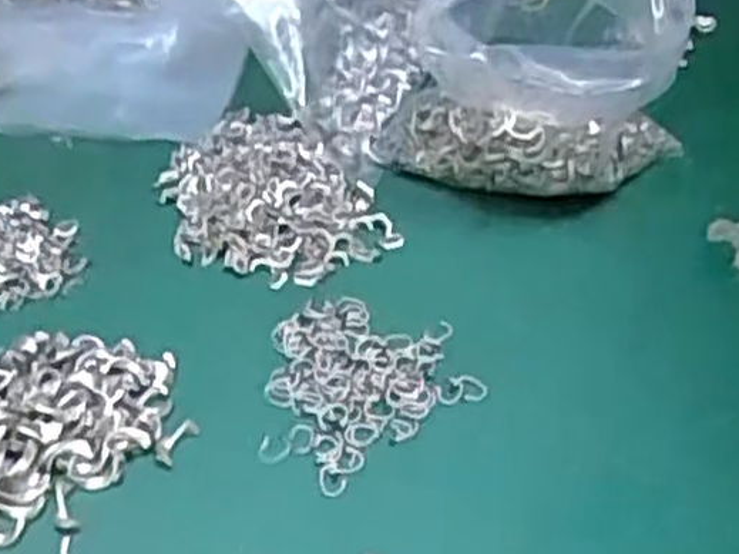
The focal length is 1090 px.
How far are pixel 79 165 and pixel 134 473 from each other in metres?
0.178

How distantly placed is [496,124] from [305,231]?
0.092m

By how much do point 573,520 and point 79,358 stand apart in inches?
7.58

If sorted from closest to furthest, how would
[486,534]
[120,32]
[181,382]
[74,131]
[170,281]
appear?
[486,534], [181,382], [170,281], [74,131], [120,32]

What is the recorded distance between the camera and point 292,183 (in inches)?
18.34

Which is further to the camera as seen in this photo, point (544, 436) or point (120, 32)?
point (120, 32)

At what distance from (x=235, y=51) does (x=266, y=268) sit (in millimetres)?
134

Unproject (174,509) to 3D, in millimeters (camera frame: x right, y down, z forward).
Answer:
(-67, 80, 378)

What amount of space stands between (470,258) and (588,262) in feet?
0.164

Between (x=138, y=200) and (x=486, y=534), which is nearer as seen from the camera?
(x=486, y=534)

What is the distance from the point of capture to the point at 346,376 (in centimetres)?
41.2

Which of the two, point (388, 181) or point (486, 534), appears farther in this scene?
point (388, 181)

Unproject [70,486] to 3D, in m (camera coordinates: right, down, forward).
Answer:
(-0.105, 0.073, 0.383)

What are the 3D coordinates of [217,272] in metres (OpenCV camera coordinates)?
(-0.064, -0.002, 0.457)

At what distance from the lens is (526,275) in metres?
0.454

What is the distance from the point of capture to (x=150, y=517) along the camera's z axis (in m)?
0.375

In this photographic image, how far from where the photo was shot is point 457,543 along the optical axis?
366 mm

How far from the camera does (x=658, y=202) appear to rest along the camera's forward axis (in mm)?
481

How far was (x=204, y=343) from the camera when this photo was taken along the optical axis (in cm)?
42.6

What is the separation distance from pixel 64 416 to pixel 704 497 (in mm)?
231

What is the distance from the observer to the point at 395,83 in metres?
0.528

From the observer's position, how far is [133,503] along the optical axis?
0.379 m

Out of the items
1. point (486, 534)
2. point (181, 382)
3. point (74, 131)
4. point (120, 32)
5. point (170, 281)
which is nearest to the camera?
point (486, 534)
